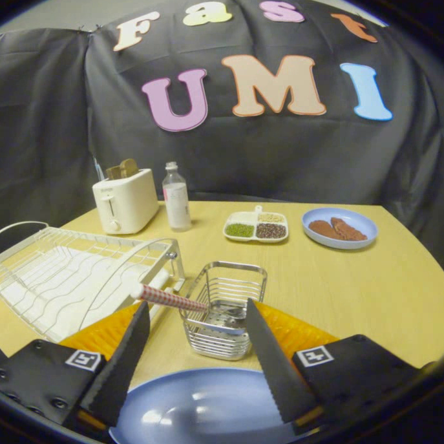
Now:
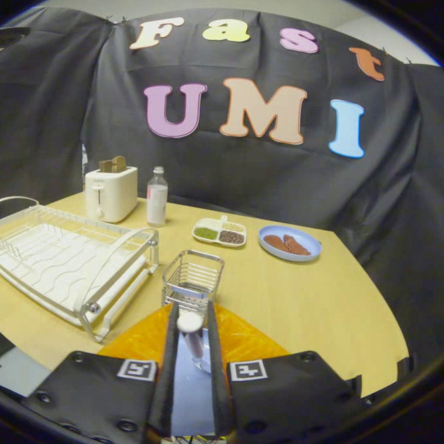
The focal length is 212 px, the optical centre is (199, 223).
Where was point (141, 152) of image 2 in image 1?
[155, 151]
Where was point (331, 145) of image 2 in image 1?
[356, 110]
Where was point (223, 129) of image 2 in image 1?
[237, 111]
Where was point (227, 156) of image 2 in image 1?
[248, 139]
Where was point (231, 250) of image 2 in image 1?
[273, 246]
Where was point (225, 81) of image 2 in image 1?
[223, 61]
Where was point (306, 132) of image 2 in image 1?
[326, 100]
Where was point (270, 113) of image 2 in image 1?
[282, 85]
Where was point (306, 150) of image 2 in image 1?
[332, 120]
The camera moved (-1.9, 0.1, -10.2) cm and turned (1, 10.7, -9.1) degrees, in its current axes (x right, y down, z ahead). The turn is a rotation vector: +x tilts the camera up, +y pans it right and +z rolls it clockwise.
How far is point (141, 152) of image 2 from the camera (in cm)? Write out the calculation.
Same point in image 1: (155, 151)
Lens distortion: too large to triangulate
Estimated depth: about 95.3 cm
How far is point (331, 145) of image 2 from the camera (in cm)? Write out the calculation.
Same point in image 1: (356, 110)
Lens distortion: too large to triangulate
Estimated depth: about 72.4 cm
